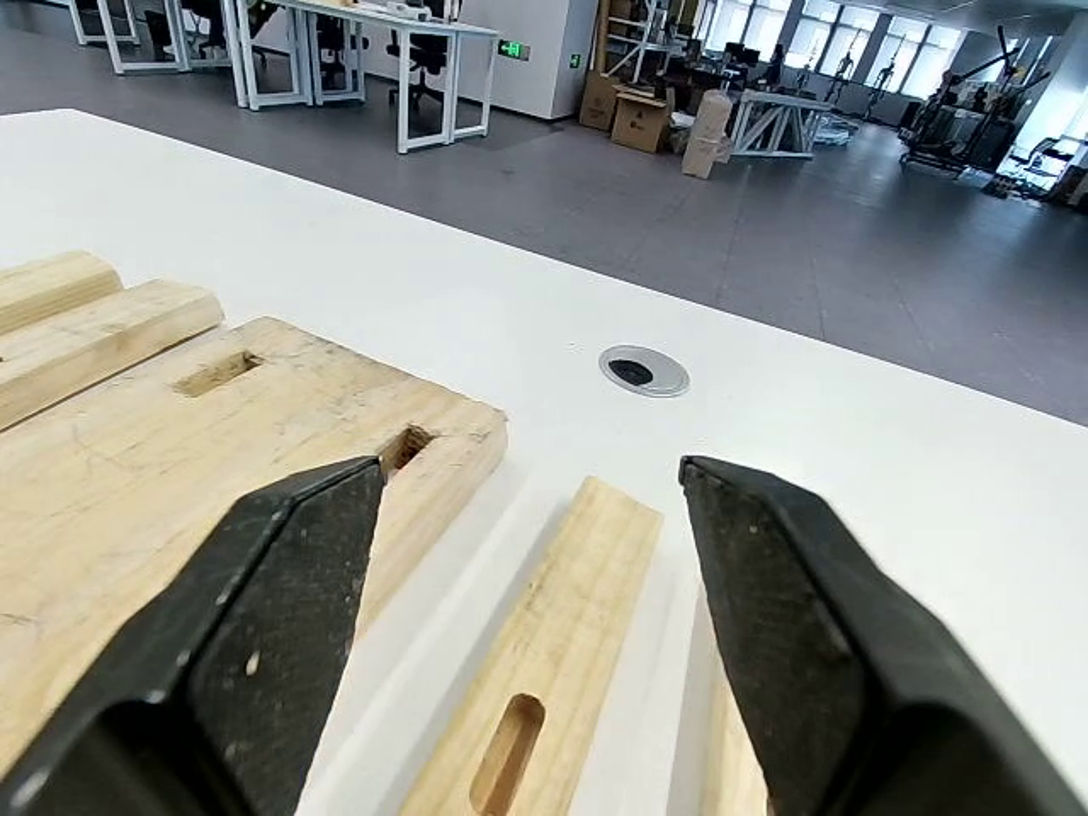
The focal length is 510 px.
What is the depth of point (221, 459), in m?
0.183
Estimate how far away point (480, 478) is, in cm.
22.3
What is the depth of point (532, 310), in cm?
37.0
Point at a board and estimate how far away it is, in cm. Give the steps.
Location: (512, 752)
Opposite edges: (493, 642), (602, 703)
Apparent size = √((602 - 493)² + (703 - 642)²) = 125 px
Actual size ≈ 3.5 cm
Distance = focal length · actual size / apparent size = 510 · 3.5 / 125 = 14.3 cm
